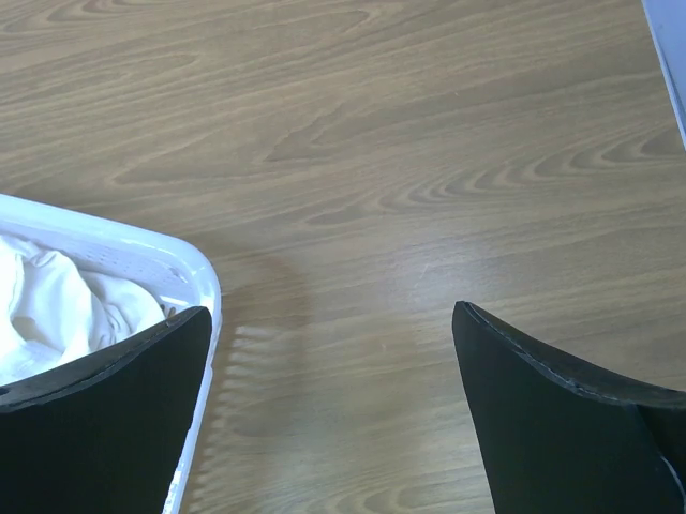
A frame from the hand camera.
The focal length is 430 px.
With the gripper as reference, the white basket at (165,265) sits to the left.
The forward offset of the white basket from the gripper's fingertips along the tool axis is 0.08 m.
